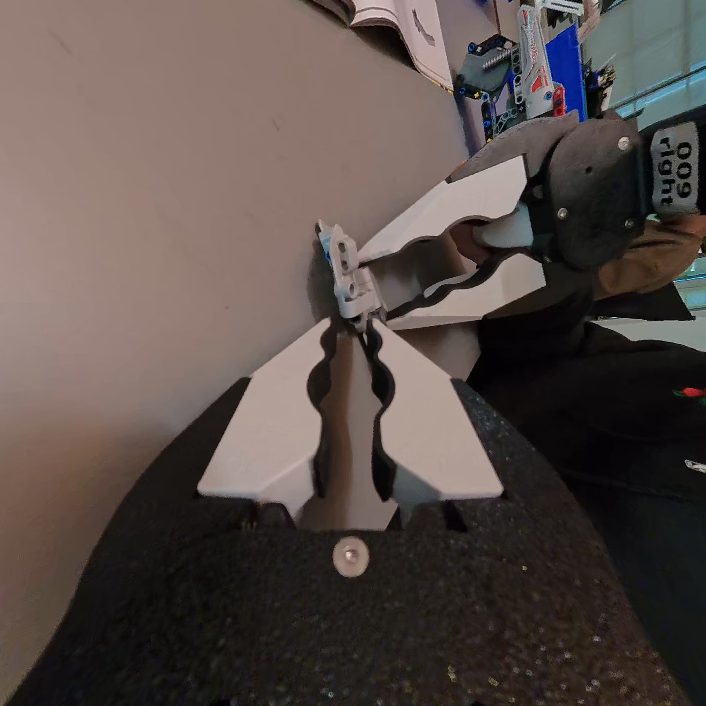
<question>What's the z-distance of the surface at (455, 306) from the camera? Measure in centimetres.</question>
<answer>16.9 centimetres</answer>
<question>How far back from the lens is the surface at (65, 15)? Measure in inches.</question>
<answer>3.4 inches</answer>
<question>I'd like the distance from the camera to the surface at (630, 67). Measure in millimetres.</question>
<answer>4475 millimetres</answer>
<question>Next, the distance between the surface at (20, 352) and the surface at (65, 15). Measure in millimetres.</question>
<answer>97 millimetres</answer>
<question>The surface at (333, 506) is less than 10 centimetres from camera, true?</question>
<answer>no</answer>
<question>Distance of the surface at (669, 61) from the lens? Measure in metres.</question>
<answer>4.267 metres</answer>
